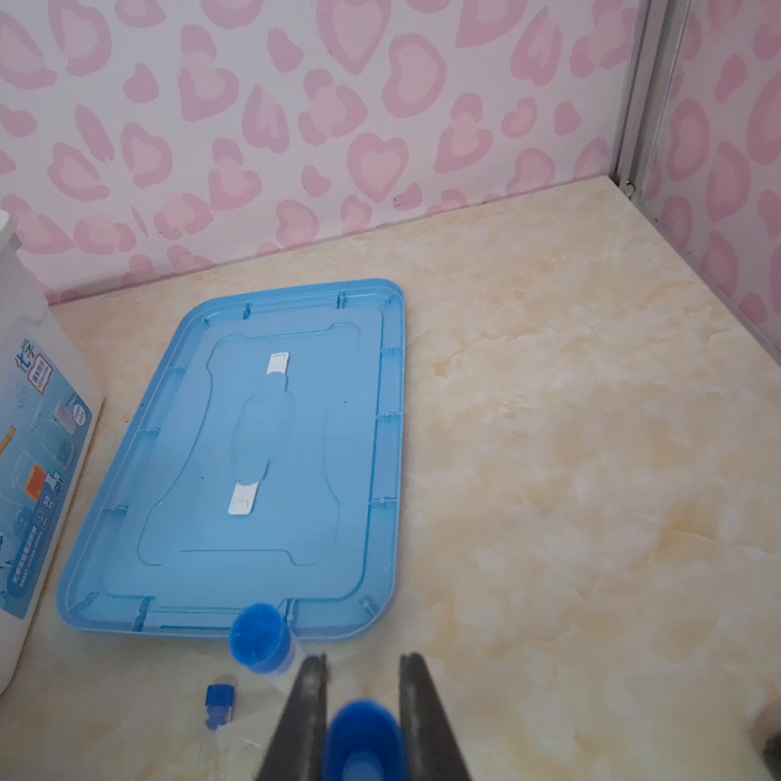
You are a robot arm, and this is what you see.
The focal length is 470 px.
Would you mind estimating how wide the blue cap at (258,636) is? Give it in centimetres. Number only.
1.8

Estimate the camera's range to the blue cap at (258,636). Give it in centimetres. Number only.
13.3

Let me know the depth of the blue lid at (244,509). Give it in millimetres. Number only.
352

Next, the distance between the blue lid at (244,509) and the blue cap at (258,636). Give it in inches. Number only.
8.9

